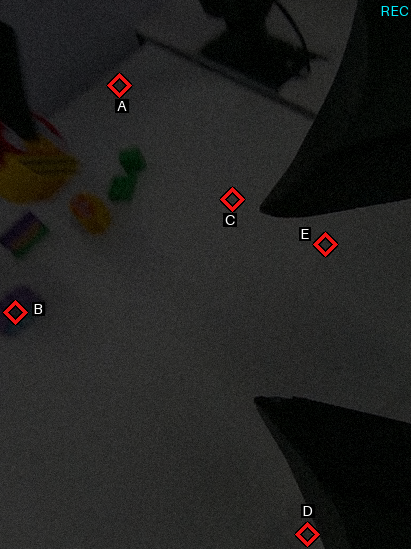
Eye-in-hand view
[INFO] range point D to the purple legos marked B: 41 centimeters
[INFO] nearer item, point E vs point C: point E
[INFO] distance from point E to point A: 52 centimeters
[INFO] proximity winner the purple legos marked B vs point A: the purple legos marked B
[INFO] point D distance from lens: 34 centimeters
